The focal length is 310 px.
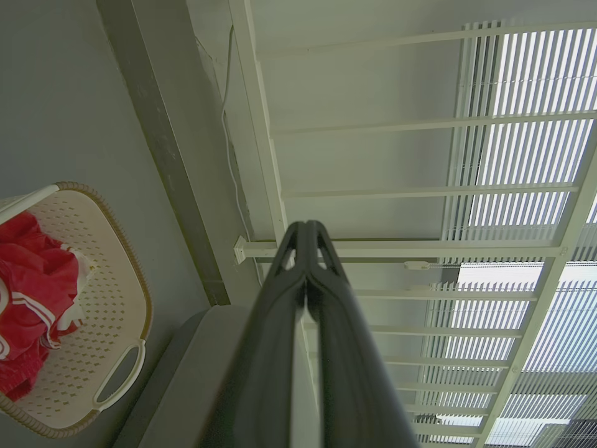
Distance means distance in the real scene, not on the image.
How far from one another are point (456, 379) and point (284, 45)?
4.804 feet

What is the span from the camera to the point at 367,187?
109.5cm

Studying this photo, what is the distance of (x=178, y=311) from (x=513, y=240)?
98.1cm

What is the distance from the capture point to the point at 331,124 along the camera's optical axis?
0.99 metres

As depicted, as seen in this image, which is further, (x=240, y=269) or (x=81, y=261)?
(x=240, y=269)

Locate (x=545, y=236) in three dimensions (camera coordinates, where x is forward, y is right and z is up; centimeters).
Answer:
(91.3, 75.6, -3.7)

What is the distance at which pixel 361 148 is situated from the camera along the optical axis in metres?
1.02

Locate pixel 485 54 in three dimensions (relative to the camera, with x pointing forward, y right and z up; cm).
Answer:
(72.4, 46.5, 42.1)

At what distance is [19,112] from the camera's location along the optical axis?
411mm

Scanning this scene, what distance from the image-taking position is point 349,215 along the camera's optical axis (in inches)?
45.12

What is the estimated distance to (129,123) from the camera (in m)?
0.63

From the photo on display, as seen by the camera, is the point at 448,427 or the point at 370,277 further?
the point at 448,427

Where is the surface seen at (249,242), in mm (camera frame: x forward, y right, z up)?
(1041, -170, -64)

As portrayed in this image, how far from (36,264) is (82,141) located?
246 mm

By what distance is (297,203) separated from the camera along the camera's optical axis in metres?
1.14

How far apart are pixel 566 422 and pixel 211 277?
1947mm

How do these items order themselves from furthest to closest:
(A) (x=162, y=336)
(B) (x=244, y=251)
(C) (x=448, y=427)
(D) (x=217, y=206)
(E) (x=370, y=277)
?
(C) (x=448, y=427)
(E) (x=370, y=277)
(B) (x=244, y=251)
(D) (x=217, y=206)
(A) (x=162, y=336)

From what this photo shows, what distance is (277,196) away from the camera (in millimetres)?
873

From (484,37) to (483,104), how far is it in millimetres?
160

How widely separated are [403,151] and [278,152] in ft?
1.40

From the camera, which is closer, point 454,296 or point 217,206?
point 217,206

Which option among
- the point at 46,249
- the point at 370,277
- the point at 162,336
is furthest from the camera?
the point at 370,277

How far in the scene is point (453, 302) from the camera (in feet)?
3.59
